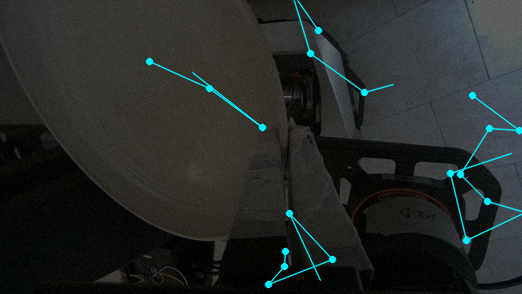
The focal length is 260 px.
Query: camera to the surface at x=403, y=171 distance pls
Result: 26.2 cm.
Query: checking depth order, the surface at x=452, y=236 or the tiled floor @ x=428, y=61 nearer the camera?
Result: The surface at x=452, y=236.
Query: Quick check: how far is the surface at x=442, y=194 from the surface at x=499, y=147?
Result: 102.3 cm.
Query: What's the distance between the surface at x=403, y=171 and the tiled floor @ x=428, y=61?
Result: 88.2 cm.
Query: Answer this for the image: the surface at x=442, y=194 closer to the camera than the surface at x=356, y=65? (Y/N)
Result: Y.
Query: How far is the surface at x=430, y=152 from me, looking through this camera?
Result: 25.1 cm.
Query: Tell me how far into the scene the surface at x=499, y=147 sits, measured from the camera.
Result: 97.4 cm.
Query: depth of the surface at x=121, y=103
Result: 20.2 cm.
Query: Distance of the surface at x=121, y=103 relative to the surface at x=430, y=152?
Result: 27.7 cm.
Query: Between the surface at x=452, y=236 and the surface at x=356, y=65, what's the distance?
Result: 94.1 cm.
